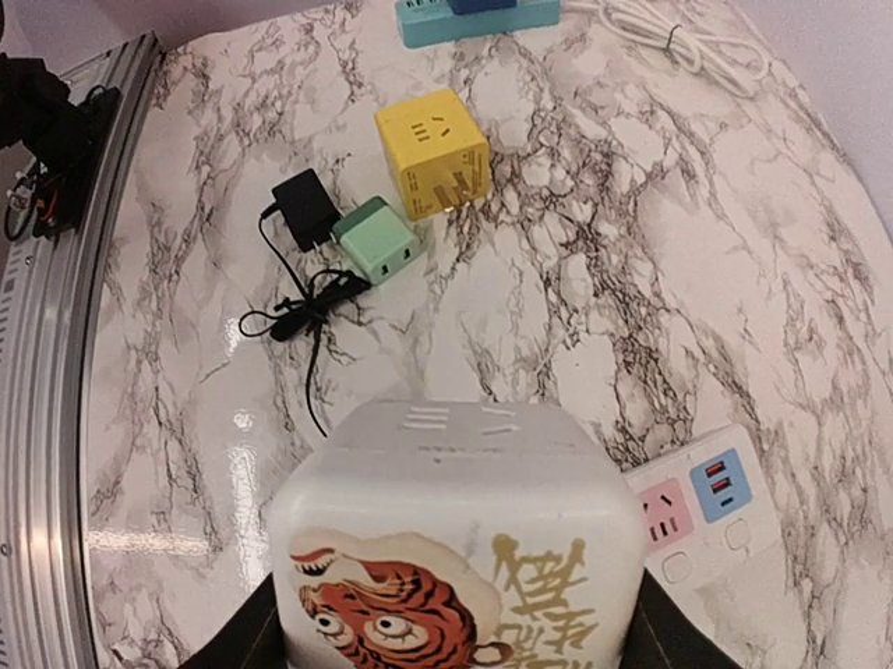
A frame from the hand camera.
Moving the yellow cube at 436,145 over to the power strip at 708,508 requires a horizontal shift in the frame to the right.
For the green adapter at 373,236 to get to the power strip, it must be dragged across the image to the right.
For the black adapter at 304,205 versus the power strip in the camera frame, the vertical direction is up.
Since the power strip won't move, the black adapter at 304,205 must go to the right in the image to meet it.
